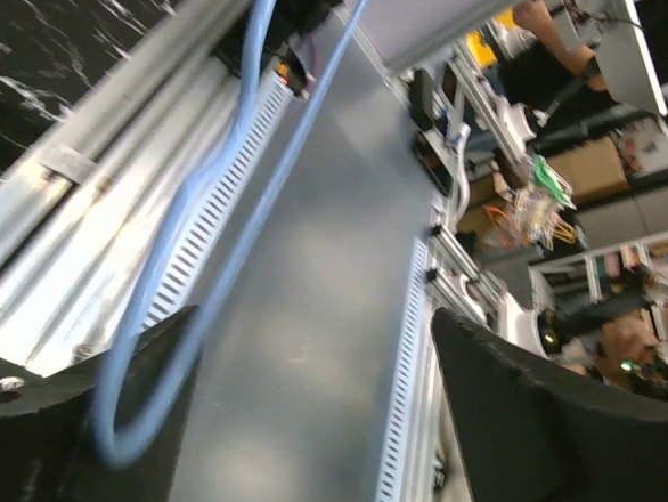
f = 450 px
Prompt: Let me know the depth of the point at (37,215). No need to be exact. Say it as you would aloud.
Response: Thirty-four centimetres

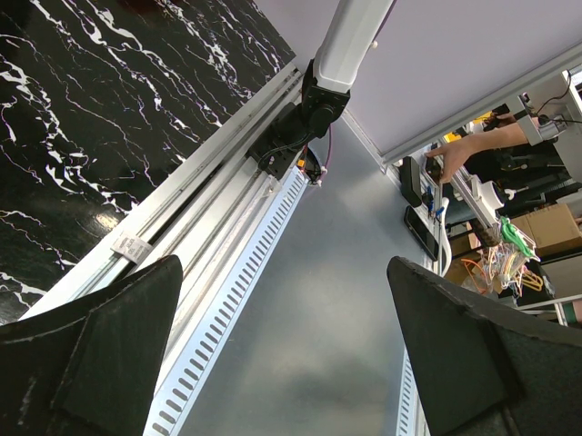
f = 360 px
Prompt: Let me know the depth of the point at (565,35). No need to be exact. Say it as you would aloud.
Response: Sixty-six centimetres

